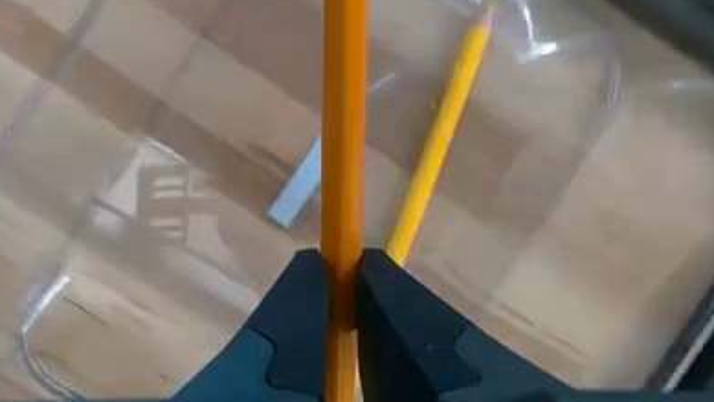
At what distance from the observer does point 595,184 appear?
247 millimetres

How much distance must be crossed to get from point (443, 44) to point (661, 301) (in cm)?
13.8

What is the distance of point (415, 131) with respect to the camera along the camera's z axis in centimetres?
23.1

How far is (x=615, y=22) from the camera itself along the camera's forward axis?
0.24 m

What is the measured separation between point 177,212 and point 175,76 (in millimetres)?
51

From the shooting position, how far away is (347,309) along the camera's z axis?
0.10 m

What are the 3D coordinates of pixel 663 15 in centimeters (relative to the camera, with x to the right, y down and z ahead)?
(11.4, -7.0, 23.4)

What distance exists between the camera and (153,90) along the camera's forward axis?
0.695 feet

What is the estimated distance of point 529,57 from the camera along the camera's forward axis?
236 mm

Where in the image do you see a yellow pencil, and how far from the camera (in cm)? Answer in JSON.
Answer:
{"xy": [443, 120], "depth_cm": 22.9}

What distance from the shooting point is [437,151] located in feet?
0.75

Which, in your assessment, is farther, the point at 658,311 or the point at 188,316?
the point at 658,311

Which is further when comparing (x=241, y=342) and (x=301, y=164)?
(x=301, y=164)

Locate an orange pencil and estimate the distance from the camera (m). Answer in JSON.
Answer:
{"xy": [345, 63], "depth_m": 0.092}

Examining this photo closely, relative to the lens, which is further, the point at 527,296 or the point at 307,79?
the point at 527,296

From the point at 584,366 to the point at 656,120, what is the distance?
0.10 m

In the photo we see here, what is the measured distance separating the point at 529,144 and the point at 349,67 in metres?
0.16

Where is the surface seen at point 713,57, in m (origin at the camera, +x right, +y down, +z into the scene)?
(0.137, -0.056, 0.244)

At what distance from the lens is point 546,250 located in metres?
0.25
